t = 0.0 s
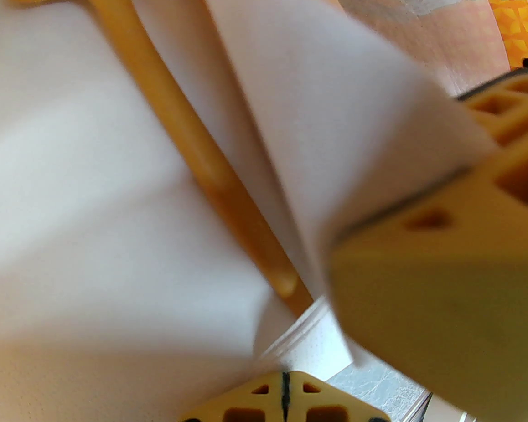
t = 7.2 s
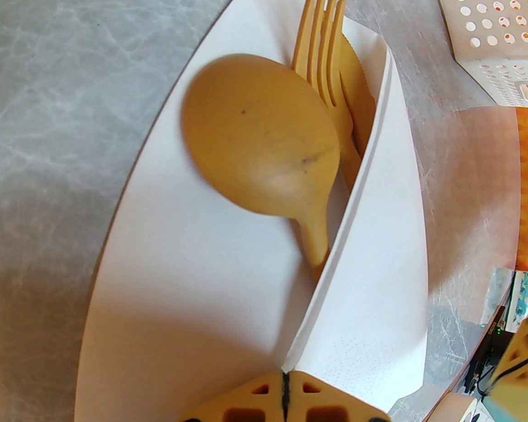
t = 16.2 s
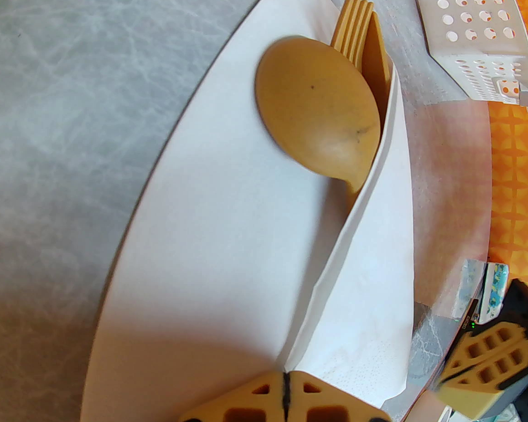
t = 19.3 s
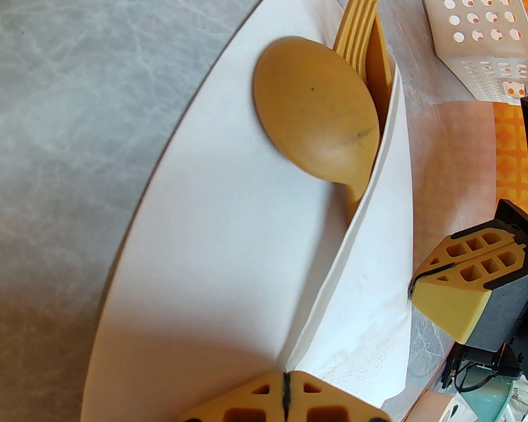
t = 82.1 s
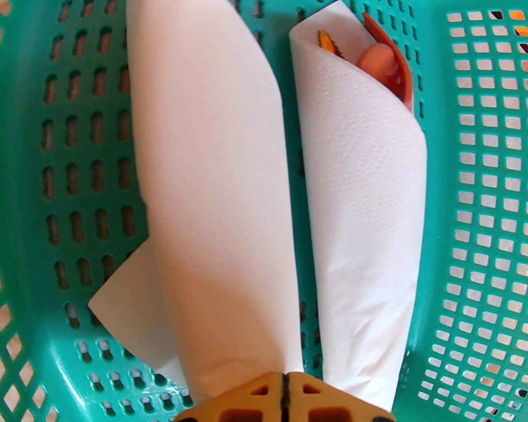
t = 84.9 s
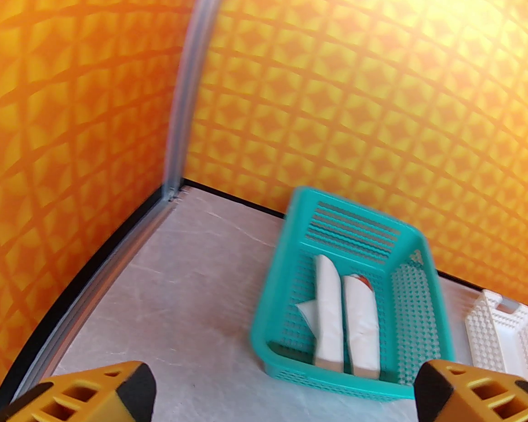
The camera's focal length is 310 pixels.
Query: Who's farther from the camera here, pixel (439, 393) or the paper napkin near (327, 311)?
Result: The paper napkin near (327, 311).
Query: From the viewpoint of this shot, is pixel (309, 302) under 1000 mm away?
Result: Yes.
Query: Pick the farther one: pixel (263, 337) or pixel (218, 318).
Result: Pixel (218, 318).
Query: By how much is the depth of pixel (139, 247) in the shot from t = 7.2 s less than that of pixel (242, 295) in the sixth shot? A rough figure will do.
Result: 378 mm.
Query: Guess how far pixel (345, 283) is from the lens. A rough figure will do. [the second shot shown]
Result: 104 mm.
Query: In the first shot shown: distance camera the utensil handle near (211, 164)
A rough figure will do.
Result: 70 mm.
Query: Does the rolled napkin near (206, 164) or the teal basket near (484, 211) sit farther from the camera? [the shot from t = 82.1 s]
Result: The teal basket.
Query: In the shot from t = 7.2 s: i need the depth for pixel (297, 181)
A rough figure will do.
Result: 72 mm.
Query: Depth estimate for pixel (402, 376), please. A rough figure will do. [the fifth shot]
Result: 169 mm.
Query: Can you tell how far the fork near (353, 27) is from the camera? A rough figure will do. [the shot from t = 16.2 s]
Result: 86 mm.
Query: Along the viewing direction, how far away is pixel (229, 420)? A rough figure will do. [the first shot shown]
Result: 65 mm.
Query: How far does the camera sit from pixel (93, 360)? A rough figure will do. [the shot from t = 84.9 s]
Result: 293 mm.
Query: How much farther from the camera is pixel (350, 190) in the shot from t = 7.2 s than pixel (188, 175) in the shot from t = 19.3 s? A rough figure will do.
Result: 32 mm.
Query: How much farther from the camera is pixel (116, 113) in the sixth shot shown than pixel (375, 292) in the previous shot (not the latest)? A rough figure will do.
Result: 279 mm.
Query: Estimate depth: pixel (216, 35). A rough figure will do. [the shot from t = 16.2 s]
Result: 67 mm.
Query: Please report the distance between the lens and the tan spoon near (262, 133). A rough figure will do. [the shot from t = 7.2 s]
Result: 67 mm.
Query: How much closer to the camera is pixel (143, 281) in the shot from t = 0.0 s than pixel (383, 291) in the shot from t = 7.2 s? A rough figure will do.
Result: 53 mm.
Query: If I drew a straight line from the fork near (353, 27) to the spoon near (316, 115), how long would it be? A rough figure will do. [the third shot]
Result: 44 mm.
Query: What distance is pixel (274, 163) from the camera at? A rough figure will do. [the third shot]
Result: 83 mm.
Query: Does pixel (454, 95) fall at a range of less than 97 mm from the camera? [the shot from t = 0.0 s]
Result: No.
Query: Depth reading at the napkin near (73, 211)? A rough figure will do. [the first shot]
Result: 56 mm.
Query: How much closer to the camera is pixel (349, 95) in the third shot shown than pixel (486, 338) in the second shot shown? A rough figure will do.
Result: 256 mm.
